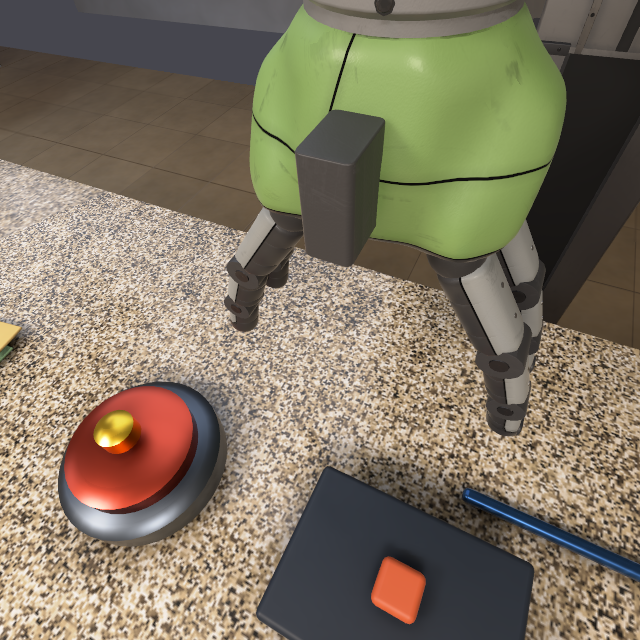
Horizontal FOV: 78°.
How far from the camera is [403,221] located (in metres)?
0.110

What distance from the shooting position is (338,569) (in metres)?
0.221

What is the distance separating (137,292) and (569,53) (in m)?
0.718

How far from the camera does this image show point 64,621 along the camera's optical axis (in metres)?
0.255

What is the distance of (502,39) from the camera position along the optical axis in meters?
0.087

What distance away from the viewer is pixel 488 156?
99mm

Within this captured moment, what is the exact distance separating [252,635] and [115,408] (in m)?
0.178

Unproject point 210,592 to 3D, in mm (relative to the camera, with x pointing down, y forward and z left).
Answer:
(179, 260, 72)

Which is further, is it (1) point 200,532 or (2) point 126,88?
(2) point 126,88

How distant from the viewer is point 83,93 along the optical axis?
3.122 m

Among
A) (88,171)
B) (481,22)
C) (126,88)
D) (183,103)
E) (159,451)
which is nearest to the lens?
(481,22)

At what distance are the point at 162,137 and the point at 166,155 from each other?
24.7cm

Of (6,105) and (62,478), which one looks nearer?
(62,478)

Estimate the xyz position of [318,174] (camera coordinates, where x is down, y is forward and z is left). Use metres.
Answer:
(-0.032, 0.087, 0.000)

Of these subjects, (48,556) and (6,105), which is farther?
(6,105)

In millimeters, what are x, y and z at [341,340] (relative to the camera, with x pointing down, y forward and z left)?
(20, 378, -21)

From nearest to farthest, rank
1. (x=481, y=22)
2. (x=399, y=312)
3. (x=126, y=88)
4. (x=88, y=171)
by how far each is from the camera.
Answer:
(x=481, y=22)
(x=399, y=312)
(x=88, y=171)
(x=126, y=88)

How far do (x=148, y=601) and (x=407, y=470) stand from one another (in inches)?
7.73

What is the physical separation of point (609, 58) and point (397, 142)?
0.735 m

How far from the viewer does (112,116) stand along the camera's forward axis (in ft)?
9.301

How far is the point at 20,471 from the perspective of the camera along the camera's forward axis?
31.7 centimetres

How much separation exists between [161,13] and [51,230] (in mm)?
4949

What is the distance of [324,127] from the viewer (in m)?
0.091
